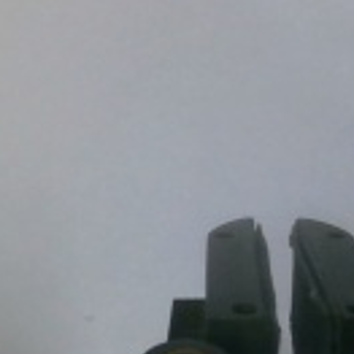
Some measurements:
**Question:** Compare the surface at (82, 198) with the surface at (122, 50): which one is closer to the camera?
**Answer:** The surface at (82, 198).

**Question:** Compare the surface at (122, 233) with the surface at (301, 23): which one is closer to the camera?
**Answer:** The surface at (122, 233).

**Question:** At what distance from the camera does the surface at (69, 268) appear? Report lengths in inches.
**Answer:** 6.5in.

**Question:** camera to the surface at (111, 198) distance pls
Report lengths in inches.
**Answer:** 6.8in.

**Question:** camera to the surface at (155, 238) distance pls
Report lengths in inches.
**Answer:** 6.4in.

